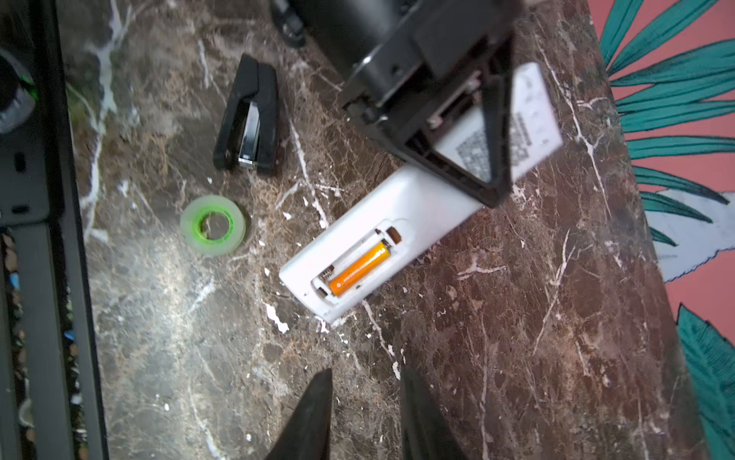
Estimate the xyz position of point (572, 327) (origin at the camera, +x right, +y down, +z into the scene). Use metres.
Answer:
(0.277, 0.110, 0.342)

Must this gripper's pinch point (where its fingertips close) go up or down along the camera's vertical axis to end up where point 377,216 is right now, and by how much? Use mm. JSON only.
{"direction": "up", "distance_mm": 62}

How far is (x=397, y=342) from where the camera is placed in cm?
27.5

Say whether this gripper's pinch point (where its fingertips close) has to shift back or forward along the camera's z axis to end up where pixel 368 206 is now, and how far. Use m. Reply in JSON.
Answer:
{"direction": "forward", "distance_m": 0.054}

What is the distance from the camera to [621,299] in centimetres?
37.3

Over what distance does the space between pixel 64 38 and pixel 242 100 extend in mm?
161

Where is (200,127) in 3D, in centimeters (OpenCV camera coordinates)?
(-15.9, -10.1, 24.9)

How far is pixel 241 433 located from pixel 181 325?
0.104 m

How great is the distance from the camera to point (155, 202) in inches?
9.08

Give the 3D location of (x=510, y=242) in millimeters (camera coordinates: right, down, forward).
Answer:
(189, 5, 332)

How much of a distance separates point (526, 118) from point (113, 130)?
1.072 feet

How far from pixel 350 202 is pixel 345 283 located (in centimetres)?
13.6

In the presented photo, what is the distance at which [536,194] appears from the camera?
0.354 m

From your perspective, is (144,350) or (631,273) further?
(631,273)

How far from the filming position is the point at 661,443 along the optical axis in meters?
0.361

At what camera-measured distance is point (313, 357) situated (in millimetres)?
251

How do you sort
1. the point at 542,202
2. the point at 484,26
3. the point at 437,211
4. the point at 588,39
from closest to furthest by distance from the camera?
the point at 484,26 → the point at 437,211 → the point at 542,202 → the point at 588,39

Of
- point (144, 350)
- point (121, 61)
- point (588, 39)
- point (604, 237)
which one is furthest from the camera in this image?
point (588, 39)

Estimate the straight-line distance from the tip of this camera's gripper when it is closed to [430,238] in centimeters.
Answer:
9.1

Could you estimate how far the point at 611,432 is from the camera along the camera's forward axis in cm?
34.0

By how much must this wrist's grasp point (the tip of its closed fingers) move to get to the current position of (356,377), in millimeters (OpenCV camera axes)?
(-7, 81, 165)

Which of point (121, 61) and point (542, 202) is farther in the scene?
point (542, 202)

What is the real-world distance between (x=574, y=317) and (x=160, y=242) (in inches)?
19.21

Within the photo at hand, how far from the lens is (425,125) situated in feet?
0.368

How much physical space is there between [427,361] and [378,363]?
57 mm

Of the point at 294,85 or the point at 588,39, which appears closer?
the point at 294,85

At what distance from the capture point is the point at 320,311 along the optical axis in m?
0.160
